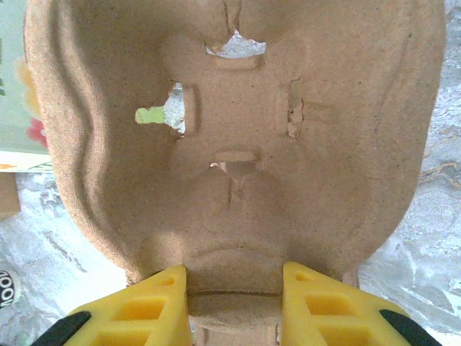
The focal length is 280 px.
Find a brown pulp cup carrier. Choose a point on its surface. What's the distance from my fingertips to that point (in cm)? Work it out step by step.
Where the fingertips would meet: at (234, 279), depth ≈ 9.3 cm
Brown pulp cup carrier: at (230, 143), depth ≈ 11.5 cm
Forward = object depth - fingertip depth = 11.5 - 9.3 = 2.2 cm
Right of the fingertips ≈ -0.1 cm
Down from the fingertips ≈ -4.7 cm
Straight-line distance = √(forward² + right² + down²) = √(2.2² + (-0.1)² + (-4.7)²) = 5.2 cm
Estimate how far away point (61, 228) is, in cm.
45.3
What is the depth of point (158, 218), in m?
0.10
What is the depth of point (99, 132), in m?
0.08
